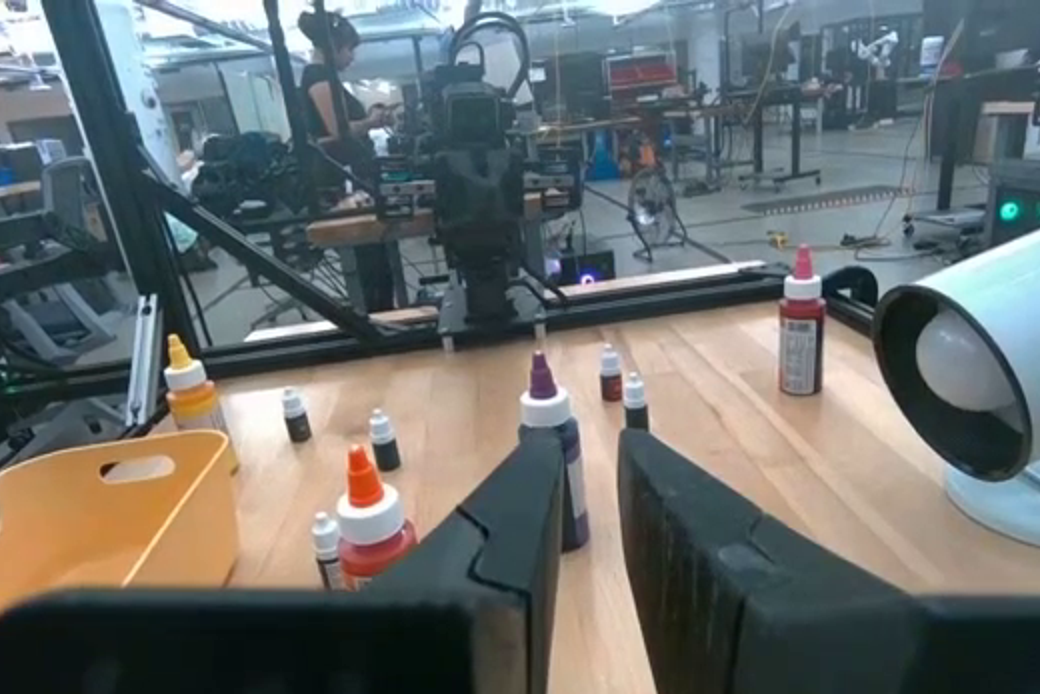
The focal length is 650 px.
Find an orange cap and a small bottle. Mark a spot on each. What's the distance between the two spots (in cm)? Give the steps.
Orange cap: at (365, 491), depth ≈ 27.9 cm
Small bottle: at (379, 533), depth ≈ 27.8 cm
Difference across the image ≈ 1.9 cm
Depth difference = 27.9 − 27.8 = 0.1 cm
Distance = √(difference across the image² + depth difference²) = √(1.9² + 0.1²) = 1.9 cm
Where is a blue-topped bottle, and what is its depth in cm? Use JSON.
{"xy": [543, 403], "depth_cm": 35.9}
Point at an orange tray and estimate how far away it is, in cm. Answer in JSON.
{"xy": [117, 509], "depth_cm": 40.7}
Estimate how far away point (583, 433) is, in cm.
52.1
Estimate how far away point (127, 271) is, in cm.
70.4
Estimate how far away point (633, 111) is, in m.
4.089
